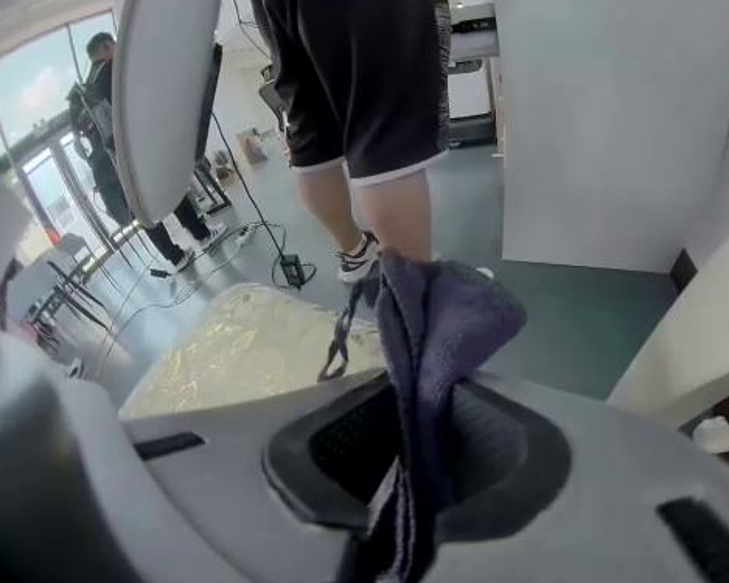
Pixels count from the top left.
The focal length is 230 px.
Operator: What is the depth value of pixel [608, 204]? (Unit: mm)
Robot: Estimated at 356 mm.
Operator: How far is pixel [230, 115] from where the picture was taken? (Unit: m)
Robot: Somewhere near 4.072 m.
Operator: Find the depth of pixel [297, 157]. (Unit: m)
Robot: Depth: 0.567 m.
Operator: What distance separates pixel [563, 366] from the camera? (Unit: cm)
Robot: Pixel [563, 366] sits about 41.4 cm away.
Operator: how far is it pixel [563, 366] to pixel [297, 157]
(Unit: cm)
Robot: That's roughly 84.6 cm.
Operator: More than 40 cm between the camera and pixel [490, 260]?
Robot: yes
